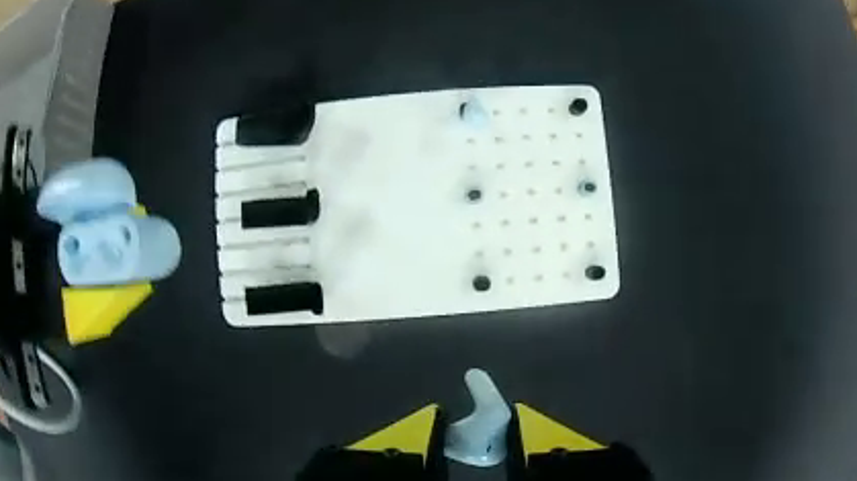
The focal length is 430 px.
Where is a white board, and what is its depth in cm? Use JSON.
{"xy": [440, 197], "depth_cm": 29.4}
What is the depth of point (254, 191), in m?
0.28
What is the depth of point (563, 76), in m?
0.31
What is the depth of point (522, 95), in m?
0.30
